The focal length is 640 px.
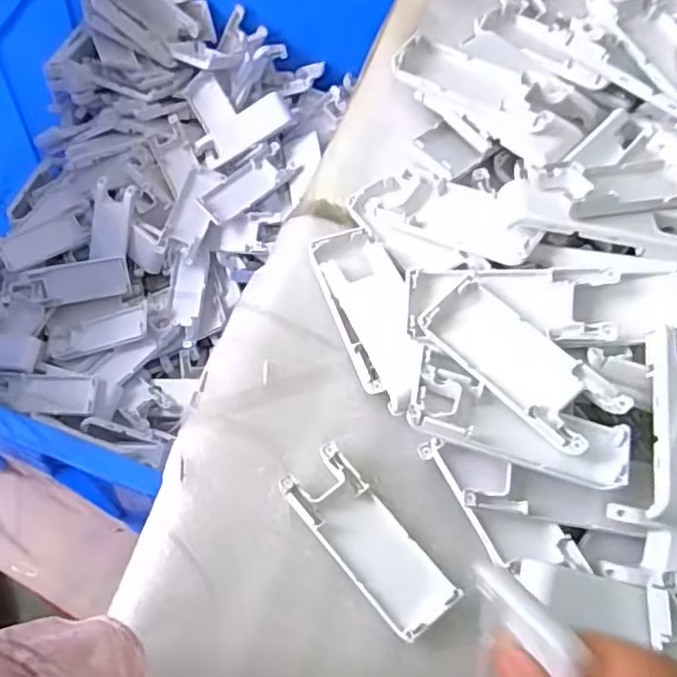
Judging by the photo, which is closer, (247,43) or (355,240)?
(355,240)

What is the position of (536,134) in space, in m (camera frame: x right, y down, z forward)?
(0.114, -0.117, 0.425)

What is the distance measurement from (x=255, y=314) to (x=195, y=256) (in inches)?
10.85

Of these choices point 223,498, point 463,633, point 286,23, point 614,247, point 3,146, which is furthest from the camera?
point 286,23

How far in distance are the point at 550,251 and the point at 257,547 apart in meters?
0.230

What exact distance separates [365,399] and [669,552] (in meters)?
0.168

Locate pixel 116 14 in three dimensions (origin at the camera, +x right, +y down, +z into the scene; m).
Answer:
(-0.234, -0.327, 0.692)

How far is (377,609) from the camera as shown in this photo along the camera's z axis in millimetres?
321

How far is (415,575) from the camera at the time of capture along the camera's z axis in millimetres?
328

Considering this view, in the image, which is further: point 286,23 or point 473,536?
point 286,23

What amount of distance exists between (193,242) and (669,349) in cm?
43.6

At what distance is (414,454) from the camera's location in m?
0.358

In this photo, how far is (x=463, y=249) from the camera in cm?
40.0

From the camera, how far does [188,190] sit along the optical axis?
2.141ft

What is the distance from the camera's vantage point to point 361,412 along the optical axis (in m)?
0.368

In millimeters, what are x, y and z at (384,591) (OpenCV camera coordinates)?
(23, 132, 323)

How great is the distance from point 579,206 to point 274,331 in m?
0.175

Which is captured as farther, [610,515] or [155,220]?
[155,220]

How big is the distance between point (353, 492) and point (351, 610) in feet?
0.204

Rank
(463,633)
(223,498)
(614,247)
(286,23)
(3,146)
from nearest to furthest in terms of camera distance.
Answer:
(463,633) < (223,498) < (614,247) < (3,146) < (286,23)

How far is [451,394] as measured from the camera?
0.347 meters

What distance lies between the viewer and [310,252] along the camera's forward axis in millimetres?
408

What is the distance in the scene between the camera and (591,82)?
0.460 metres
